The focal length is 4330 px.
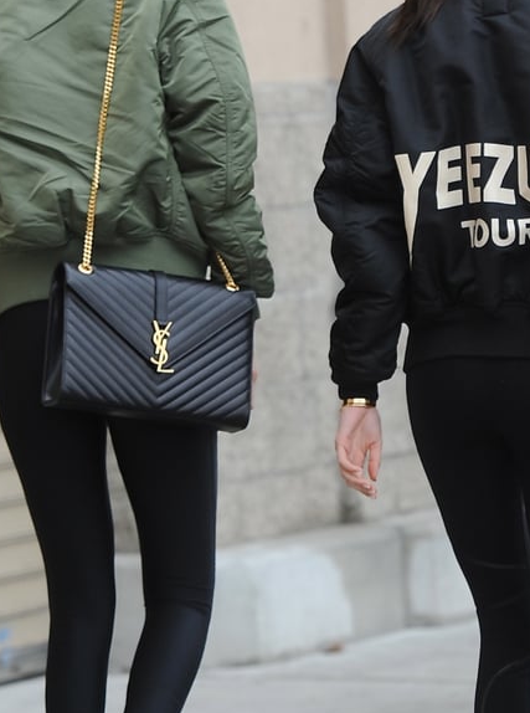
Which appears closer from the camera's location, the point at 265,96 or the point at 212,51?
the point at 212,51

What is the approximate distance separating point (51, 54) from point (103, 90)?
109 millimetres

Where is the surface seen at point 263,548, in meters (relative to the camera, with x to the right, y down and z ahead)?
(0.00, 0.55, 12.35)

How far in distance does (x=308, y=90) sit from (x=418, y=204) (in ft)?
19.9

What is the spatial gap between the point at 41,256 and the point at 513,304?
901 millimetres

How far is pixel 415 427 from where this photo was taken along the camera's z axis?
696 centimetres

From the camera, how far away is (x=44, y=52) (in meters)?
7.13

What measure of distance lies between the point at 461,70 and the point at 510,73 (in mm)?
89

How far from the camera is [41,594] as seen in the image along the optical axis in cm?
1199

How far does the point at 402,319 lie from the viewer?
22.5 feet

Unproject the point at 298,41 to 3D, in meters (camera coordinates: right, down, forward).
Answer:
(0.10, -0.93, 12.74)

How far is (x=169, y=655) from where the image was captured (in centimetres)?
727

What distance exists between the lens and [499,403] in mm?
6697

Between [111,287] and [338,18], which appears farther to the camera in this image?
[338,18]

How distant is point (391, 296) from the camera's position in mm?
6743

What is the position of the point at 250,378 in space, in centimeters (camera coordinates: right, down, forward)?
(-3, 4, 731)

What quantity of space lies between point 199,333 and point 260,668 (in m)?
4.94

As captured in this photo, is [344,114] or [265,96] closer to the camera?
[344,114]

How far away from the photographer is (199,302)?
716 cm

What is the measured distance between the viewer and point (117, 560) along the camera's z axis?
11962 millimetres

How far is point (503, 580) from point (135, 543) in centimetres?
502
